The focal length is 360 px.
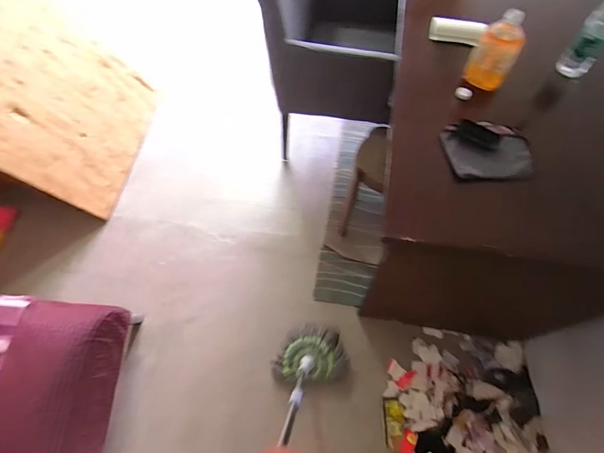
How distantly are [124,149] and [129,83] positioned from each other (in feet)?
1.183

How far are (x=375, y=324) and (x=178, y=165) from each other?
4.192 ft

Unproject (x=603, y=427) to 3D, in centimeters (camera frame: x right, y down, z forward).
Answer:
(82.0, 54.5, 95.8)

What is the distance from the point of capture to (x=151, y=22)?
1.990 m

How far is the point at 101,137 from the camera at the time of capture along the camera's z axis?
1.701 meters

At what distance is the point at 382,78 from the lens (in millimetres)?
1268

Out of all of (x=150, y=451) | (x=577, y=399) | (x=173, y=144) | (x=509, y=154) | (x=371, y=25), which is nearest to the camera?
(x=509, y=154)

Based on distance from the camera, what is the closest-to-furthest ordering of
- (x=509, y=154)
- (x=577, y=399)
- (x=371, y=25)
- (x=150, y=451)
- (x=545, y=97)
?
(x=509, y=154)
(x=577, y=399)
(x=545, y=97)
(x=150, y=451)
(x=371, y=25)

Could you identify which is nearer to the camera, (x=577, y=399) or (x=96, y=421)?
(x=577, y=399)

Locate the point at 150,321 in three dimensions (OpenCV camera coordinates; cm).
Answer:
(-62.6, 39.1, 152.4)

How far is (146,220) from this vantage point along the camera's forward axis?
5.551 feet

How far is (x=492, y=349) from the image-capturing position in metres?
1.364

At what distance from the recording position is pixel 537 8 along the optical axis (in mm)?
1420

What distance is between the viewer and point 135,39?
1.826 metres

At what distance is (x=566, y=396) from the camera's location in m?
1.091

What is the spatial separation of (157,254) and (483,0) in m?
1.898

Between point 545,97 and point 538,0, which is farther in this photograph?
point 538,0

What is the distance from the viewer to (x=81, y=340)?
1089 mm

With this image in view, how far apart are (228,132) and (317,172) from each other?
1.904 ft

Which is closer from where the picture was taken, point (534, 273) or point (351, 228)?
point (534, 273)

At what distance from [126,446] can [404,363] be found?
1.041 metres

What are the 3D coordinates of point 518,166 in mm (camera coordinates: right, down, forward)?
(524, -146, 846)

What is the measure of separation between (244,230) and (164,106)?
86.7 centimetres
